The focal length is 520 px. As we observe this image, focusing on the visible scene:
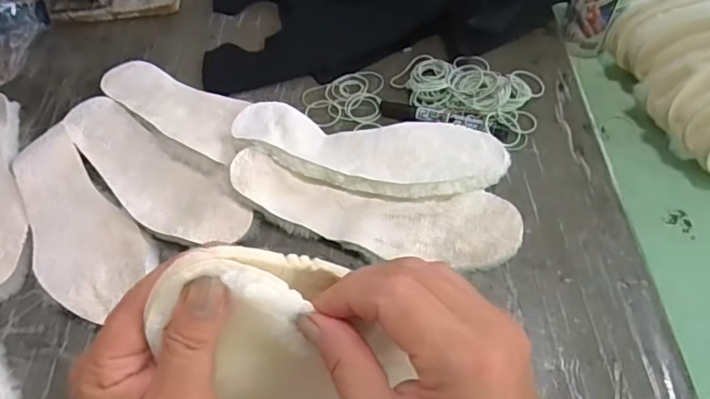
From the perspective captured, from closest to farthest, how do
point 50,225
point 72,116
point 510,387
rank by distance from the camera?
point 510,387
point 50,225
point 72,116

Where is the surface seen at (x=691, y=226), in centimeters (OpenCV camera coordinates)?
(34.6, 2.8, 53.7)

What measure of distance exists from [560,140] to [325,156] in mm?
246

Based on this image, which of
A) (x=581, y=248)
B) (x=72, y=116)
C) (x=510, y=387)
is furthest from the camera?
(x=72, y=116)

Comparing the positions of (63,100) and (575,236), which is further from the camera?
(63,100)

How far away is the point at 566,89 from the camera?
0.578 m

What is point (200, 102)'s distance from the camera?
1.975 ft

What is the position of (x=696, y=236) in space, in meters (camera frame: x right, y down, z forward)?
(0.347, 0.038, 0.530)

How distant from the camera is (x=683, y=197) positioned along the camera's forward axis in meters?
0.555

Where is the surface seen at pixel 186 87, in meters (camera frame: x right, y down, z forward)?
(-0.199, -0.133, 0.616)

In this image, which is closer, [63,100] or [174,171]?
[174,171]

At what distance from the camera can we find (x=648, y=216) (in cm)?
55.0

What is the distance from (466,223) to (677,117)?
0.873ft

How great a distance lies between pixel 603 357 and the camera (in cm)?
42.7

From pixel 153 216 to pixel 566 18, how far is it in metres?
0.547

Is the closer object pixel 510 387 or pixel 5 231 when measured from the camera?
pixel 510 387

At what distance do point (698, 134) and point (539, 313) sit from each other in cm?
26.9

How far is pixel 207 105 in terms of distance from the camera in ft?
1.963

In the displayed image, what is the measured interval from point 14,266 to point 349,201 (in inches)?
13.16

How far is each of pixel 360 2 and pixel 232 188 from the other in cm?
30.4

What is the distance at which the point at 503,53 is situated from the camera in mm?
622

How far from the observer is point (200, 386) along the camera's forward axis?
0.211 metres

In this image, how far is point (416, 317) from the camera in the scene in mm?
188
